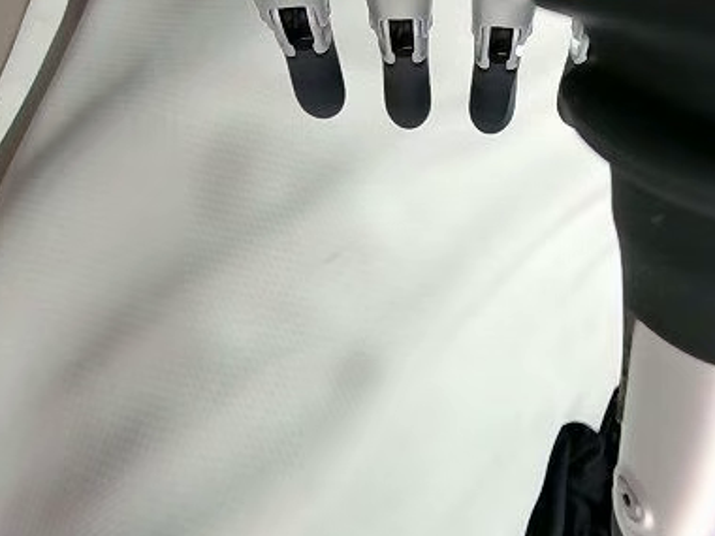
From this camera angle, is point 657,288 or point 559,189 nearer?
point 657,288

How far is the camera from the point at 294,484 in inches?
11.52

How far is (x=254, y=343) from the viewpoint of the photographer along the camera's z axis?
11.51 inches

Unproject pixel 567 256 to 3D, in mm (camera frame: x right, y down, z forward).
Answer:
(154, -8, 418)

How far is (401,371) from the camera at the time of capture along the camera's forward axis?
0.321 meters

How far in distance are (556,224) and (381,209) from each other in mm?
157

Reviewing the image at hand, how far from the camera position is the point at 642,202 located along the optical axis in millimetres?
69

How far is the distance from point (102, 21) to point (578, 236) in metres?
0.339

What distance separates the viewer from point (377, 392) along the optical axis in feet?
1.027

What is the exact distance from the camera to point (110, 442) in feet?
0.962

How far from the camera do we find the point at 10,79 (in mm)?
349

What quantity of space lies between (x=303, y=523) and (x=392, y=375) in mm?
81

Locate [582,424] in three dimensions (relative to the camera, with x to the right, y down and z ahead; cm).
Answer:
(18.1, 12.5, 46.2)

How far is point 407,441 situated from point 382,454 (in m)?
0.017

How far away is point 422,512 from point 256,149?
220 millimetres

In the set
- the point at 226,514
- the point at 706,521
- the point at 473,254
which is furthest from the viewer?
the point at 473,254

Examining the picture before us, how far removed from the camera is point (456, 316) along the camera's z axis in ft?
1.119

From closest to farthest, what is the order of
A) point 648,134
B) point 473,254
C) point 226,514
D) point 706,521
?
point 648,134 < point 706,521 < point 226,514 < point 473,254

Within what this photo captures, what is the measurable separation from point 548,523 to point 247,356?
27.6 centimetres

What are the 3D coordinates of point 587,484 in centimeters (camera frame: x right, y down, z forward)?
(17.5, 16.4, 43.8)

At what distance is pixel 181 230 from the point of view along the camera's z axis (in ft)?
0.993

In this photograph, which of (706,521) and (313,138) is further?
(313,138)

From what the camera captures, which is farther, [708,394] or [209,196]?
[209,196]
